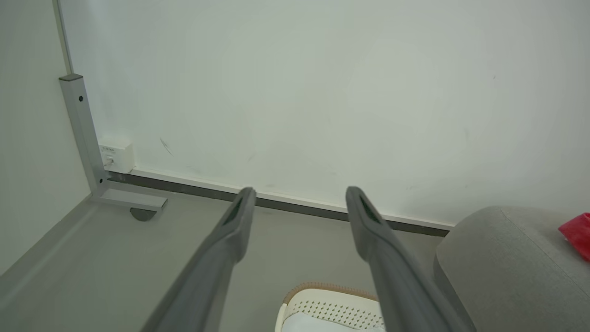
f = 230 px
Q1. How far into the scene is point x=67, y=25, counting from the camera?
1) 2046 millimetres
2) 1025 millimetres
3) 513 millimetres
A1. 3

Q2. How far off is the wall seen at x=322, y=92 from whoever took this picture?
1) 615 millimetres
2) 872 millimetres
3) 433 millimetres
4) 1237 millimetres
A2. 1

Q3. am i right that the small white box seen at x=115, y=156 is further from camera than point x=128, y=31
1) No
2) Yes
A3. 2

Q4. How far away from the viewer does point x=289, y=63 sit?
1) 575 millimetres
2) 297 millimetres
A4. 1

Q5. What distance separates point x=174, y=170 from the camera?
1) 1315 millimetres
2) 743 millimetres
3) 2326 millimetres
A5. 2

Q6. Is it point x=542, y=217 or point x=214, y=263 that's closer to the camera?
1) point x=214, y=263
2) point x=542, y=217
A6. 1

